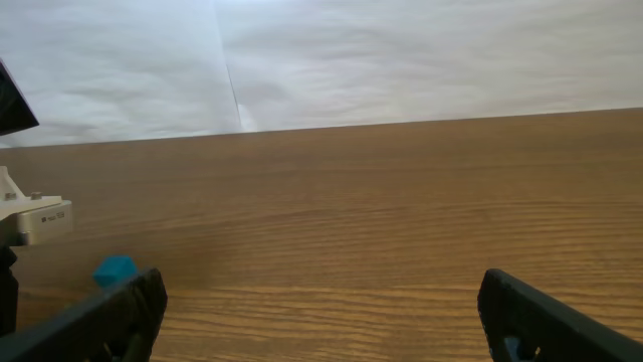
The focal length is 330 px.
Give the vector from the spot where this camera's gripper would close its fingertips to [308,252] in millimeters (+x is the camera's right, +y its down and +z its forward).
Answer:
(-12, 44, 260)

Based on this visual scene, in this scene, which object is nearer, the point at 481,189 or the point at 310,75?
the point at 481,189

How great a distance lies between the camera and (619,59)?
1.753 ft

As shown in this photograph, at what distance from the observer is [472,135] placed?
21.72 inches

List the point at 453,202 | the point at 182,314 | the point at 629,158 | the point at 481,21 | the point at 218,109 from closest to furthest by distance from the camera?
the point at 182,314
the point at 453,202
the point at 629,158
the point at 481,21
the point at 218,109

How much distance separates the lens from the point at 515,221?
36.4cm

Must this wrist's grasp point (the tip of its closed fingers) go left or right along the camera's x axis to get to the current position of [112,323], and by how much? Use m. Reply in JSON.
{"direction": "left", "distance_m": 0.048}

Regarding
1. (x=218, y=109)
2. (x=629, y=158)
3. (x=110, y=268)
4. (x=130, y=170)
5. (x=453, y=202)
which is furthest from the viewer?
(x=218, y=109)

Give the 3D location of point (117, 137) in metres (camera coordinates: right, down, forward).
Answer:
(-0.435, -0.102, 0.701)

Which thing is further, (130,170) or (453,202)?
(130,170)

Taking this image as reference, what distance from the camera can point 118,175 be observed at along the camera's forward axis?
568 mm

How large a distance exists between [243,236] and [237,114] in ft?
1.083

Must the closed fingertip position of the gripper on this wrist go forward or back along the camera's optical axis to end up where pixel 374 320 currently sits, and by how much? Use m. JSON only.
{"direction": "forward", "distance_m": 0.181}

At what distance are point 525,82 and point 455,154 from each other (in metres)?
0.205

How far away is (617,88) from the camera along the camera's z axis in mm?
560

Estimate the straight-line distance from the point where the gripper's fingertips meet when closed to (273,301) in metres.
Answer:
0.229

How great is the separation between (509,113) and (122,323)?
673 millimetres

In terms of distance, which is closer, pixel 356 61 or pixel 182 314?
pixel 182 314

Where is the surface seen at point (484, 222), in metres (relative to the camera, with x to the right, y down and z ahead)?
(0.186, 0.043, 0.370)

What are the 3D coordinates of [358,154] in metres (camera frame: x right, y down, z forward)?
(0.063, -0.050, 0.539)

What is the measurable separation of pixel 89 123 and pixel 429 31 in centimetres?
69.1

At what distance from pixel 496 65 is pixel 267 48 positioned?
1.288 feet

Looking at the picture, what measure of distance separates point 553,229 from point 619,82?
399mm

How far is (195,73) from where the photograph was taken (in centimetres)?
60.9

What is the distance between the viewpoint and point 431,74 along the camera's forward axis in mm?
573

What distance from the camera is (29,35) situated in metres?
0.594

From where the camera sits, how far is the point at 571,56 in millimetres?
537
